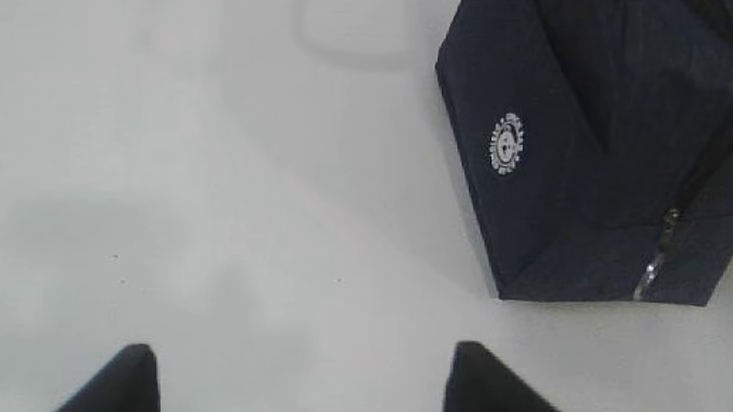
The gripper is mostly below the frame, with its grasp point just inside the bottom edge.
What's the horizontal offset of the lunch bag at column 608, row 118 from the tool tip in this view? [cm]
right: 13.9 cm
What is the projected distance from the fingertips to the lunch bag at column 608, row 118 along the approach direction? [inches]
8.1 in
